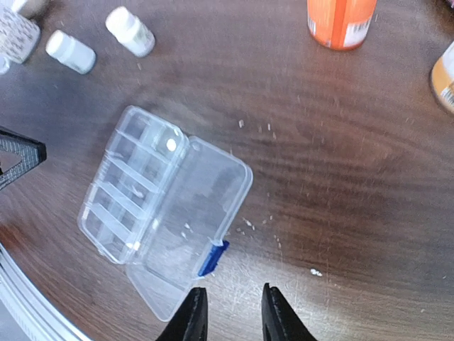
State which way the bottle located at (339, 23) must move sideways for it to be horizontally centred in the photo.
Left.
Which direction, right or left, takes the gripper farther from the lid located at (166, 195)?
Right.
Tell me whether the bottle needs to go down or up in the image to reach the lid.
Down.
